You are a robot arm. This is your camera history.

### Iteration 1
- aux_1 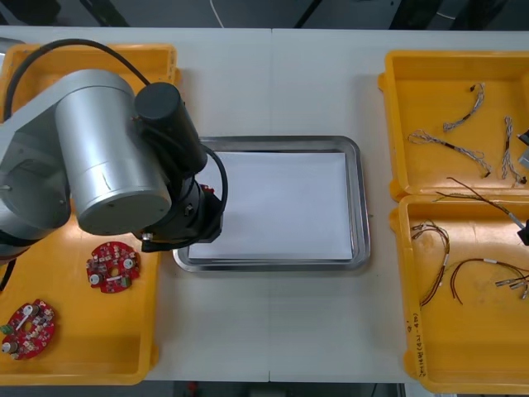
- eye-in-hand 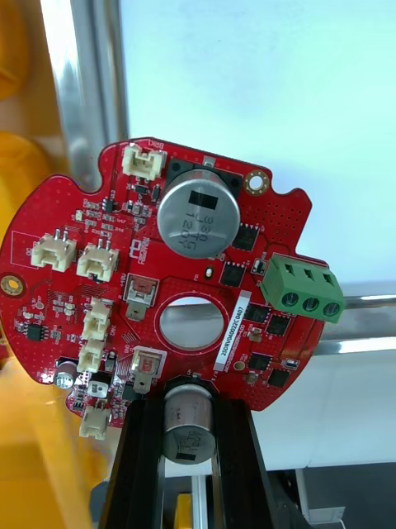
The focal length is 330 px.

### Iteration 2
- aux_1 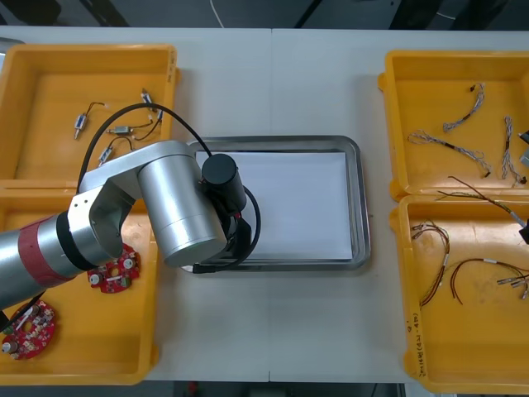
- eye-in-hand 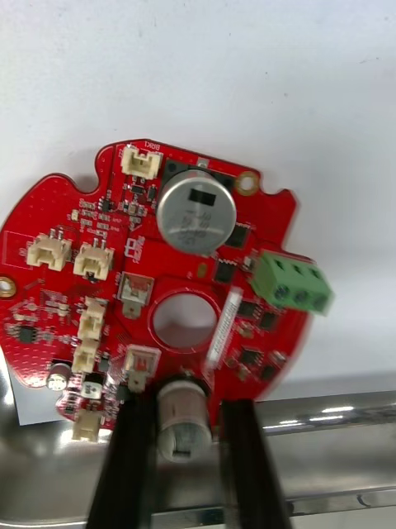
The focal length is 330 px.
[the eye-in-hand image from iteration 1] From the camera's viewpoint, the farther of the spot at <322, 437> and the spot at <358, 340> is the spot at <322, 437>.
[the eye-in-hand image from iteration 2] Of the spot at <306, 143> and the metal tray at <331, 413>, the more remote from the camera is the metal tray at <331, 413>.
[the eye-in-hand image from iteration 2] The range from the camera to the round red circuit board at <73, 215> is 0.082 meters.
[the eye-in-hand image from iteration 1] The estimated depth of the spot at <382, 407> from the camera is 0.278 meters.
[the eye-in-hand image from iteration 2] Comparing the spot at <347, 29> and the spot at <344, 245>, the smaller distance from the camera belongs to the spot at <347, 29>.
